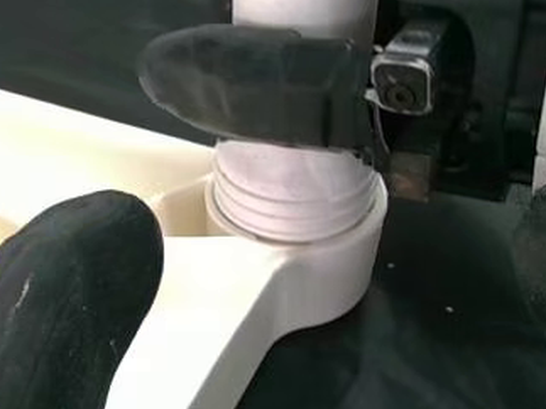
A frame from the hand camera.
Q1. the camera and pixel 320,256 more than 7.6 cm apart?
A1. yes

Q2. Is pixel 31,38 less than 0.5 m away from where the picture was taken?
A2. yes

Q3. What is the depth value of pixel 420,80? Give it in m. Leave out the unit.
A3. 0.127

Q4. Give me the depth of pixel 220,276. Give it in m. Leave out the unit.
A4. 0.182

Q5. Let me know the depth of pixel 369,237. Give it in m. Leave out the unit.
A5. 0.194

